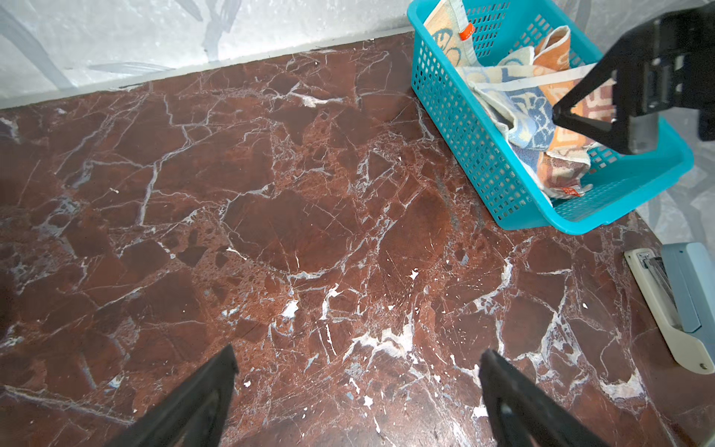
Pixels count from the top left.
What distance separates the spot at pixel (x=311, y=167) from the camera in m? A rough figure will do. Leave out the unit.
0.36
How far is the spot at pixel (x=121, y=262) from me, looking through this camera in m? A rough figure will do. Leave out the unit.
0.28
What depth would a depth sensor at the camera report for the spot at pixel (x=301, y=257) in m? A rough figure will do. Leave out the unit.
0.31
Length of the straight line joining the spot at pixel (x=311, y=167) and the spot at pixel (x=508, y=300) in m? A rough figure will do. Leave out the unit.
0.32
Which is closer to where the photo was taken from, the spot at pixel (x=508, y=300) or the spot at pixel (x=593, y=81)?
spot at pixel (x=593, y=81)
